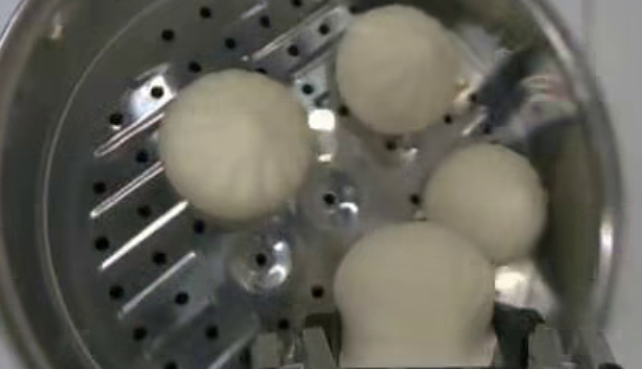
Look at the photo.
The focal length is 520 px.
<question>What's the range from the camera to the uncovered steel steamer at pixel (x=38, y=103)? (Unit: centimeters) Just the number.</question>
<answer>24.6</answer>
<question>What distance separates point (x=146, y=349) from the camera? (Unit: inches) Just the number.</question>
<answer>10.5</answer>
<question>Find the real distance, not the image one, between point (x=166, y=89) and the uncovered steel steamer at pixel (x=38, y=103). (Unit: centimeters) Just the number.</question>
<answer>6.6</answer>
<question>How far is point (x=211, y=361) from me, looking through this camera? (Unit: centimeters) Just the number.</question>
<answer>27.2</answer>
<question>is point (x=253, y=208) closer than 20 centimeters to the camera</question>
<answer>No</answer>
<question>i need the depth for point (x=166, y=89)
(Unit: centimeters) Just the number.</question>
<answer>29.7</answer>
